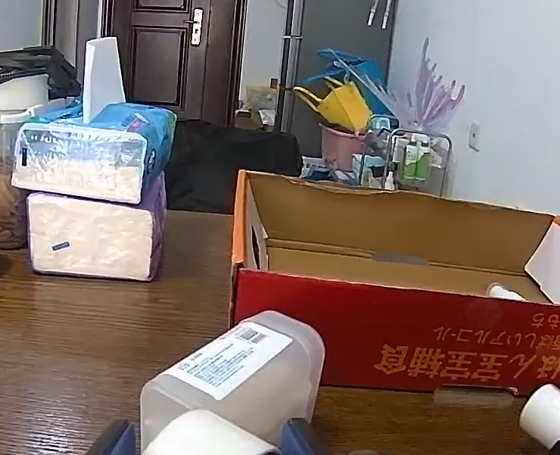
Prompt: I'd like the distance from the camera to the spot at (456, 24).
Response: 213.4cm.

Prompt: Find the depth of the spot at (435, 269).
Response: 55.1cm.

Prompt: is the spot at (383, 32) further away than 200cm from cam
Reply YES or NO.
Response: YES.

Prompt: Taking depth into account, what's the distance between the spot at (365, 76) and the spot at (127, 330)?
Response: 218.4cm.

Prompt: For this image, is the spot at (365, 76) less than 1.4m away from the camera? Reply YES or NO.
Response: NO.

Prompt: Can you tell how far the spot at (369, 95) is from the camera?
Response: 265.6cm.

